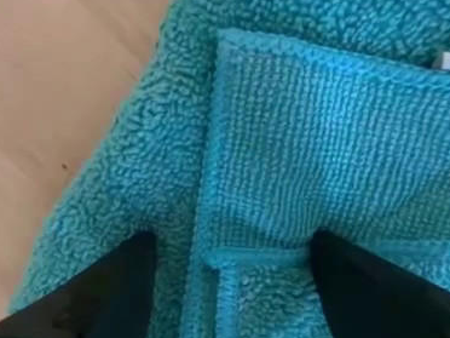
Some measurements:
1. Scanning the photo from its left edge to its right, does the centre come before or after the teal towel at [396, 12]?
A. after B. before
B
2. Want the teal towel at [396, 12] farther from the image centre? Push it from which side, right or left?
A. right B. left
B
